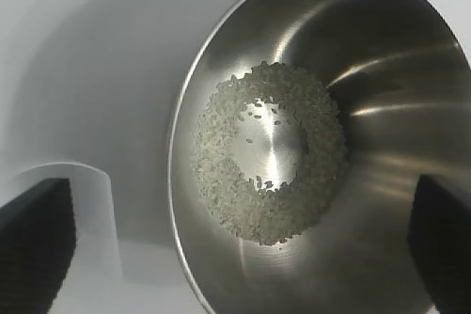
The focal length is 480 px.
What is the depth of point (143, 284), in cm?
30.6
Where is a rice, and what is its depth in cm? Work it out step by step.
Position in the image: (259, 212)
Opposite edges: (248, 238), (289, 66)
Size in the image = sqrt((289 - 248)^2 + (238 - 66)^2) = 177 px
True size: about 12.4 cm
Distance from the camera = focal length * true size / size in the image = 480 * 12.4 / 177 = 33.6 cm
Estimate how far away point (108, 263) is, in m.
0.297
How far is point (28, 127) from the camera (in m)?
0.277
